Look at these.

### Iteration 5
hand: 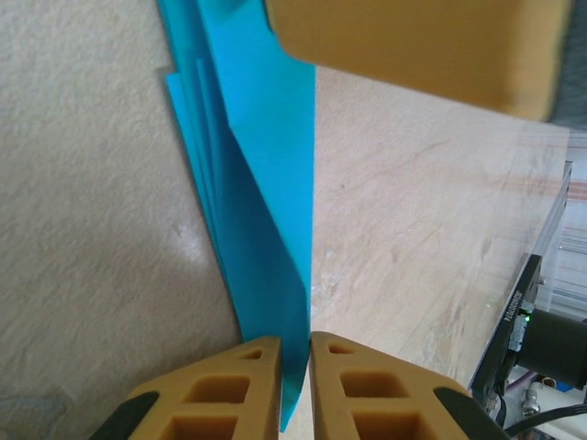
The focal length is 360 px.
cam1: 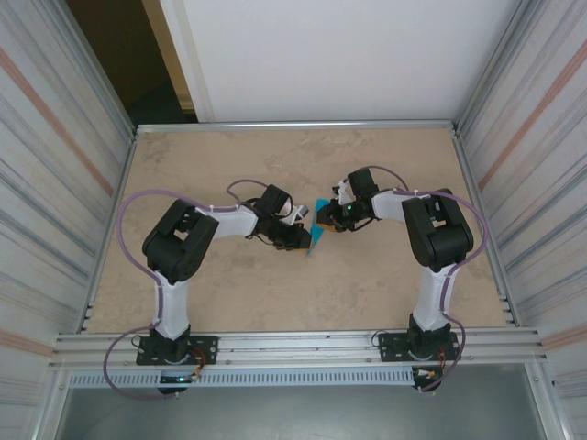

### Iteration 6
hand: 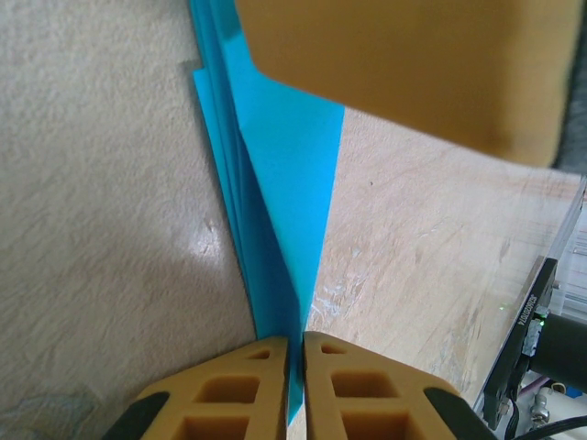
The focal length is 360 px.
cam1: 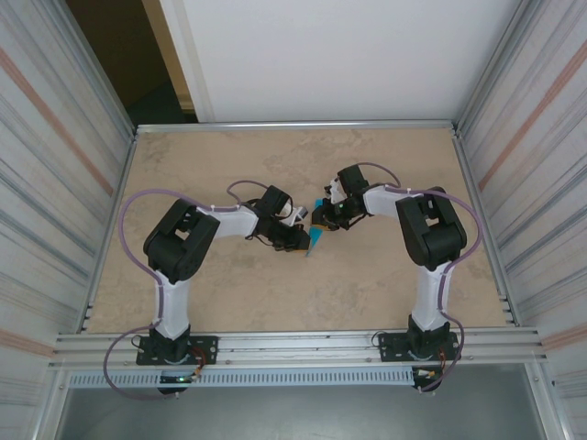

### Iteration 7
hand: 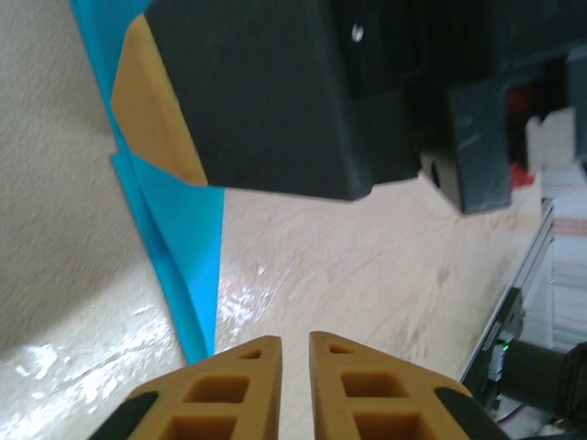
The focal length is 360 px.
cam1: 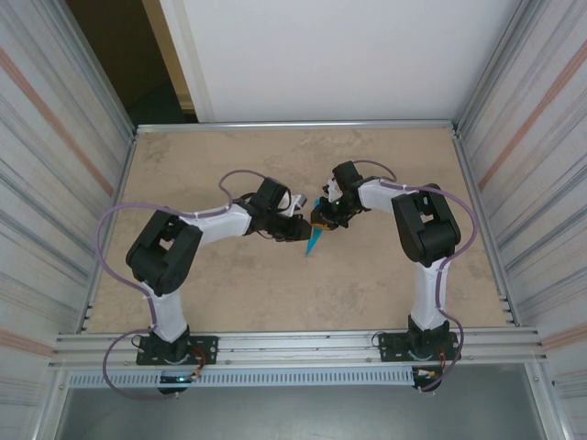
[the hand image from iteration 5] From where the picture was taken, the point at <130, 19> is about 60 mm away.
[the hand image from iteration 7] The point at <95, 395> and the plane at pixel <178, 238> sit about 55 mm from each other.
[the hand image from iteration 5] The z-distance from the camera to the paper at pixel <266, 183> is 83 mm.
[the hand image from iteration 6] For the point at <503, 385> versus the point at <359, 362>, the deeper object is the point at <503, 385>.
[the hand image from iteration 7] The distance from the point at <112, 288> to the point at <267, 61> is 86 mm.
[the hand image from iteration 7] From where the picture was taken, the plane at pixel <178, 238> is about 124 mm away.
